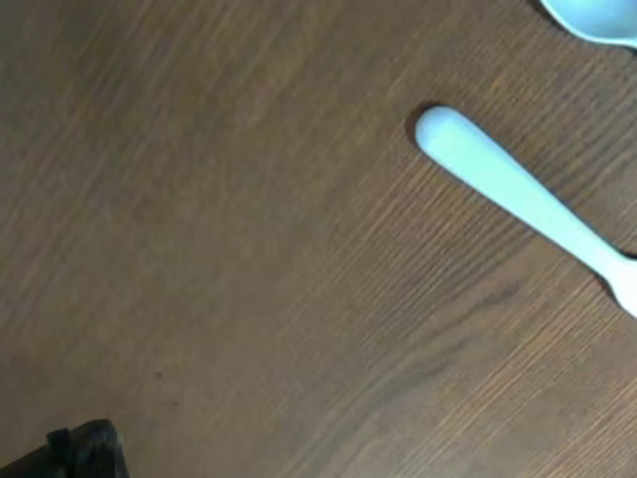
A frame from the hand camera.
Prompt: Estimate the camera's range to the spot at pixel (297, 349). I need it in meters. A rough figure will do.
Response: 0.34 m.

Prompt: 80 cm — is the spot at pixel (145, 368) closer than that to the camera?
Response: Yes

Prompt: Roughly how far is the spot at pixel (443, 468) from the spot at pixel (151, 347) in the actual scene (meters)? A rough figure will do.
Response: It's about 0.16 m.

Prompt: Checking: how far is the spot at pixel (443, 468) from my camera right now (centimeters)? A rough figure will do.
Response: Maybe 33 cm.

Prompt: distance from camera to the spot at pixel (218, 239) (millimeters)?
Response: The depth is 329 mm.

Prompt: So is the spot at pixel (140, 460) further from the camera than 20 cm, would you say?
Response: Yes

